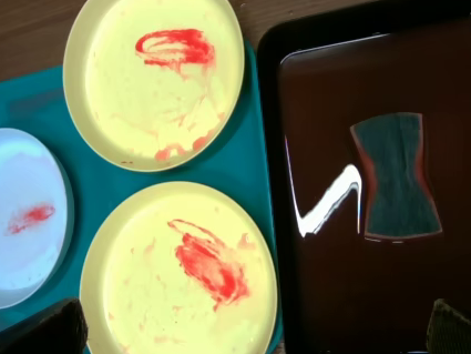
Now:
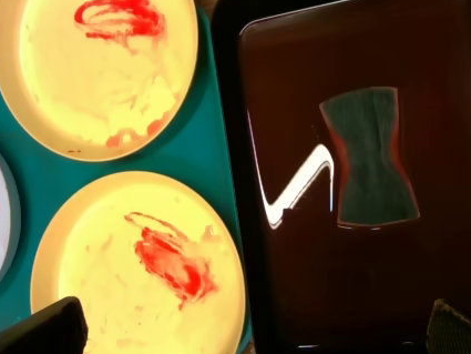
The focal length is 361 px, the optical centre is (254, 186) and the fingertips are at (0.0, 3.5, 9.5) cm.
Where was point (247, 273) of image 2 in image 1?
[280, 278]
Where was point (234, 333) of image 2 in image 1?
[264, 335]
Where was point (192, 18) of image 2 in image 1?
[239, 49]
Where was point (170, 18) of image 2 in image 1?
[218, 49]
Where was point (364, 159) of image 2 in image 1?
[390, 176]
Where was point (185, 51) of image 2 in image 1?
[231, 77]
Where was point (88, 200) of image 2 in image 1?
[136, 206]
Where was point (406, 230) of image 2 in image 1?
[429, 244]
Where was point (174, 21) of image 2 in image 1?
[222, 52]
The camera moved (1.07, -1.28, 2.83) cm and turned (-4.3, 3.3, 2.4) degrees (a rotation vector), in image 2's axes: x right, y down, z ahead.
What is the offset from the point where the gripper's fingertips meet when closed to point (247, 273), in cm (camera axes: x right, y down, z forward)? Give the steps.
In image 1: (280, 278)
Lens distortion: small
Corrected for the turn = (280, 278) rotated by (4.3, -3.3, -2.4) degrees = (262, 249)
Shift in y = 249 - 273 = -24 px
Pixels from centre = 249 - 186 = 63 px
Depth = (focal length · move down - pixels from centre · move ahead) / shift = (361 · (-1.28) - 63 · 2.83) / (-24) = (-462.08 - 178.29) / (-24) = -640.37 / (-24) = 26.7 cm
Right of the camera = (x - centre x) · depth / focal length = (247 - 254) · 26.7 / 361 = -0.5 cm
Down from the camera = (y - centre y) · depth / focal length = (273 - 186) · 26.7 / 361 = 6.4 cm
From the fingertips = (right, down, depth) - fingertips = (-0.5, 6.4, 26.7) - (0.0, 3.5, 9.5) = (-0.5, 2.9, 17.2) cm
Would the fingertips close on that exact spot? no
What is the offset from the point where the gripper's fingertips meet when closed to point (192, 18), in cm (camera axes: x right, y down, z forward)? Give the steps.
In image 1: (239, 49)
Lens distortion: small
Corrected for the turn = (239, 49) rotated by (4.3, -3.3, -2.4) degrees = (211, 18)
Shift in x = 211 - 192 = 19 px
Pixels from centre = 211 - 254 = -43 px
Depth = (focal length · move right - pixels from centre · move ahead) / shift = (361 · 1.07 - (-43) · 2.83) / 19 = (386.27 - (-121.69)) / 19 = 507.96 / 19 = 26.7 cm
Right of the camera = (x - centre x) · depth / focal length = (192 - 254) · 26.7 / 361 = -4.6 cm
Down from the camera = (y - centre y) · depth / focal length = (18 - 186) · 26.7 / 361 = -12.4 cm
From the fingertips = (right, down, depth) - fingertips = (-4.6, -12.4, 26.7) - (0.0, 3.5, 9.5) = (-4.6, -15.9, 17.2) cm
Would the fingertips close on that exact spot? no
